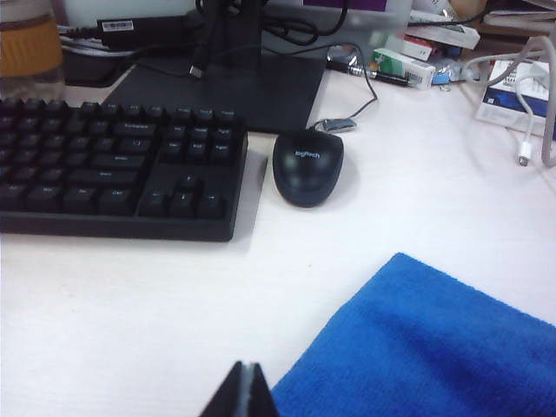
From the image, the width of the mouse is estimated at 5.7 centimeters.
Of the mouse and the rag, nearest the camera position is the rag.
